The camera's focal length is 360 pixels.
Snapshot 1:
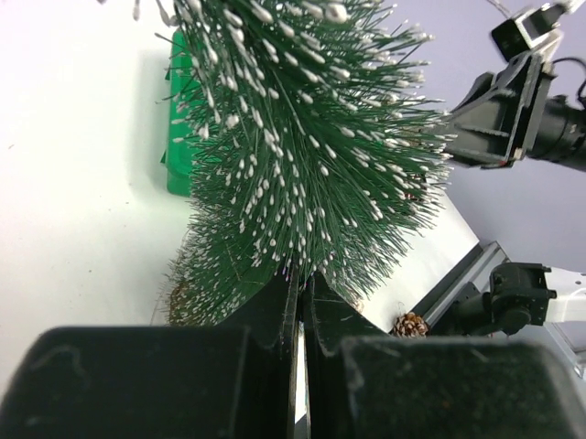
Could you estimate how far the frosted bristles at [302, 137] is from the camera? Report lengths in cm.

11.5 cm

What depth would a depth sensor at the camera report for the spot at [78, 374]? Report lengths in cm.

3.1 cm

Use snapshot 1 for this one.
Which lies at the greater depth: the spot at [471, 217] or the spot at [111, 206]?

the spot at [471, 217]

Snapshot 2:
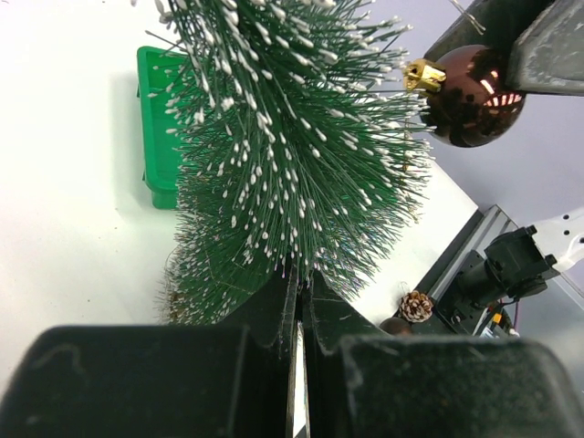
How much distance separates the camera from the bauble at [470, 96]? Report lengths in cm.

11.8 cm

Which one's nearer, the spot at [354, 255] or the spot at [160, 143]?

the spot at [354, 255]

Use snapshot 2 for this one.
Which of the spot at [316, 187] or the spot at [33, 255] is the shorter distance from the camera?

the spot at [316, 187]

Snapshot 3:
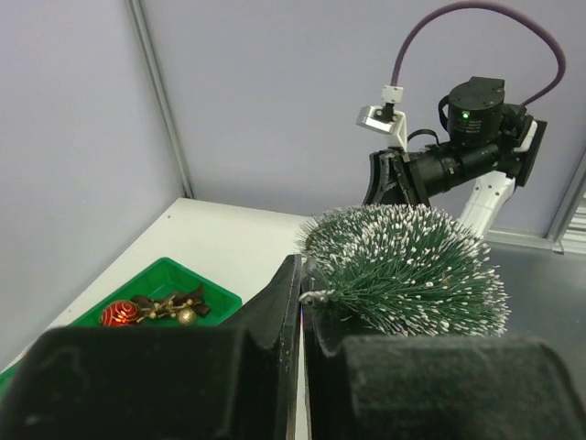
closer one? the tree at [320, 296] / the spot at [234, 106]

the tree at [320, 296]

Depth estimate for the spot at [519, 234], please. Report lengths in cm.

88.3 cm

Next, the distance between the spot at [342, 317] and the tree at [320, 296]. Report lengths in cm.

1.5 cm

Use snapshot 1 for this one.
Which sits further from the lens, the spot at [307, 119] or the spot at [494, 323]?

the spot at [494, 323]

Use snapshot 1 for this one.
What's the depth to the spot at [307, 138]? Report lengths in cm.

11.5 cm

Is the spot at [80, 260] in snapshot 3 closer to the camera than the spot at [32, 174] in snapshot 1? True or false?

false

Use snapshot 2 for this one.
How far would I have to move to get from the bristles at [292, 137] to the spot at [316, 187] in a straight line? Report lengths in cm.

2.0 cm

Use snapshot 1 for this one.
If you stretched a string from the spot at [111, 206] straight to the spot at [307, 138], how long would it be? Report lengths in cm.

33.3 cm

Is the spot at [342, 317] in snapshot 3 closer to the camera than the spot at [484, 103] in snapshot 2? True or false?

true

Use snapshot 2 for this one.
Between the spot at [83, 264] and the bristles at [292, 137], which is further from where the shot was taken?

the spot at [83, 264]

